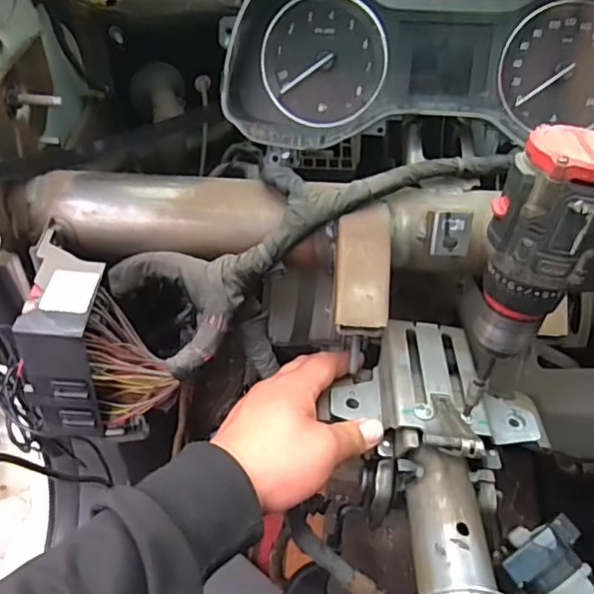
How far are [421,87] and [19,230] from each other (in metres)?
0.34

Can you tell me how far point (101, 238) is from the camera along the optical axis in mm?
455

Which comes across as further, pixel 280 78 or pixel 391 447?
pixel 280 78

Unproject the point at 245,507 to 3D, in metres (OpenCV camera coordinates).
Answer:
(-0.031, 0.126, 0.339)

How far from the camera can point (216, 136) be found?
63.8 centimetres

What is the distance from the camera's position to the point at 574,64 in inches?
17.97

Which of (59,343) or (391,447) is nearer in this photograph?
(59,343)

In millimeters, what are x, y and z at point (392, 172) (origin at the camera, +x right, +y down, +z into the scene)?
(72, -94, 442)

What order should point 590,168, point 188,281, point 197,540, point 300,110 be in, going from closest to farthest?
1. point 590,168
2. point 197,540
3. point 188,281
4. point 300,110

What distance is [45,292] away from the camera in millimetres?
389

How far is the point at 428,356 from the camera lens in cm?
47.2

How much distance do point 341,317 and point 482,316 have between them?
0.10 metres

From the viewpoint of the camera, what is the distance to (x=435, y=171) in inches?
17.95

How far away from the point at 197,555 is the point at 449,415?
204mm

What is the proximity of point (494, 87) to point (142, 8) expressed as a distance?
31.6 cm

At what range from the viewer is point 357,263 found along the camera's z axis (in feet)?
1.39

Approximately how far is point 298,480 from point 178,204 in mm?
230

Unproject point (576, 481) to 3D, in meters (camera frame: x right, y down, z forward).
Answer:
(0.352, 0.234, 0.722)

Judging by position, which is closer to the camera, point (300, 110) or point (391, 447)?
point (391, 447)

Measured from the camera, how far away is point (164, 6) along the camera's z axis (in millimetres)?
533

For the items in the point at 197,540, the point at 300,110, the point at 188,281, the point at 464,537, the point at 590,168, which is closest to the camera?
the point at 590,168

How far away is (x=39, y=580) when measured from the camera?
277 millimetres

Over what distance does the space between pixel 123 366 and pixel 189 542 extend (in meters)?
0.15
